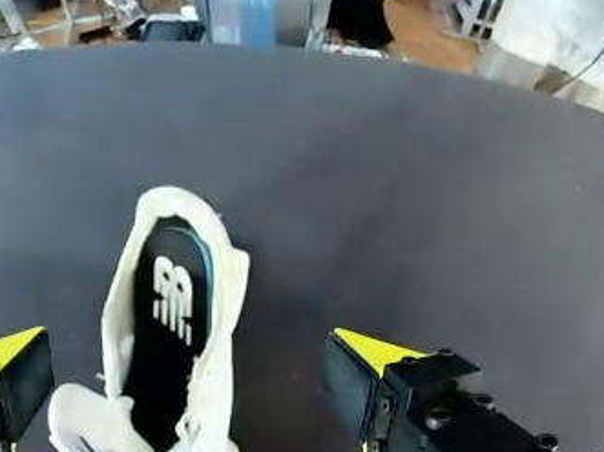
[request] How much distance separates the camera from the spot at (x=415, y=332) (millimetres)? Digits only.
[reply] 332
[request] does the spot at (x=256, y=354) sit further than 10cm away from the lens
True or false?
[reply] true
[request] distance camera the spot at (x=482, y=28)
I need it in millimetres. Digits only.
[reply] 1714
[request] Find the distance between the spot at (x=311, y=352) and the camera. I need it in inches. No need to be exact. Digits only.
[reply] 12
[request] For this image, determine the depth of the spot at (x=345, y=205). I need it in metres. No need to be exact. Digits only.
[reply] 0.38
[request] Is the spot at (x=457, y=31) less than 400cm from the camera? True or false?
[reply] true
